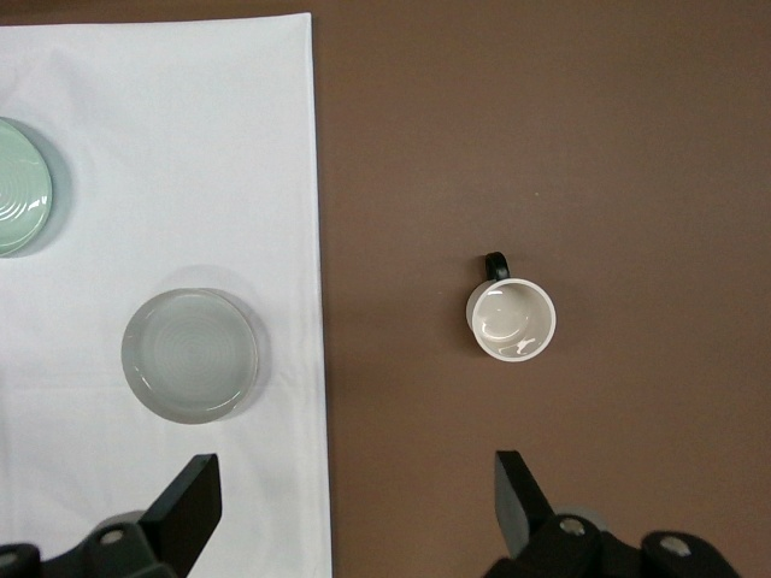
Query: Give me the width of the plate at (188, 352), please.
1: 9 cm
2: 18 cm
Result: 2
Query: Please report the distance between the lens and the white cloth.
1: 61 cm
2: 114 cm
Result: 1
